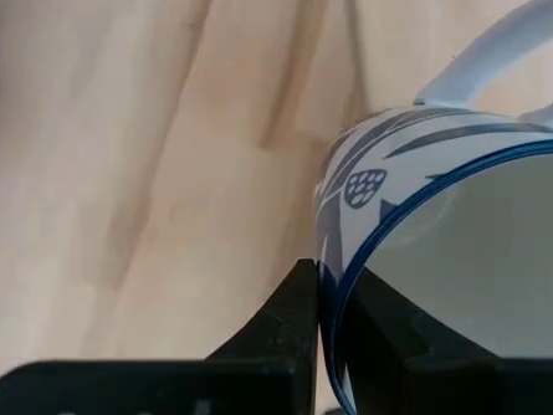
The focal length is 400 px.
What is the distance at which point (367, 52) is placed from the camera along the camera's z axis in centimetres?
20.2

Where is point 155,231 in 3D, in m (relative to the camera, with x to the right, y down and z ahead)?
(-0.094, 0.019, 0.319)

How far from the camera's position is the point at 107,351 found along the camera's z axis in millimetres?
313

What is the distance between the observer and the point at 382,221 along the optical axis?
0.284ft

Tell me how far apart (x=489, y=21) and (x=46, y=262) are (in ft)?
1.088

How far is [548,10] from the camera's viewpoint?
103 mm

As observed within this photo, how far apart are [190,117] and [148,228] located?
0.093 metres

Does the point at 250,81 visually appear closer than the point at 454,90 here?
No

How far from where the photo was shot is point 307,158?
34.8 centimetres

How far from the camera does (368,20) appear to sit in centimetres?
20.2

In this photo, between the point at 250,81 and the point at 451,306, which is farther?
the point at 250,81

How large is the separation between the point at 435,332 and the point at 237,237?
276 millimetres

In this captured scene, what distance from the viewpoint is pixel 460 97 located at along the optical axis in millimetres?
139

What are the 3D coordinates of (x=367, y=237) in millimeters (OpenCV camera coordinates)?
(20, 7, 86)

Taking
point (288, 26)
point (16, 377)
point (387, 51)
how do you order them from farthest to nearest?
point (288, 26) → point (387, 51) → point (16, 377)

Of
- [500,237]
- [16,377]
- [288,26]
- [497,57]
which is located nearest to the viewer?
[16,377]

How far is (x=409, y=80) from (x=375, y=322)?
0.560 ft

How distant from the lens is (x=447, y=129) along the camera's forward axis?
106 mm

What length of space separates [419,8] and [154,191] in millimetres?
223

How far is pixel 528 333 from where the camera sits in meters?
0.130

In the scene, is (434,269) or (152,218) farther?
(152,218)

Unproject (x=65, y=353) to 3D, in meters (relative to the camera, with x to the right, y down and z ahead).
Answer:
(-0.157, 0.109, 0.305)

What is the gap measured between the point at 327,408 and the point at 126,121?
0.980 feet
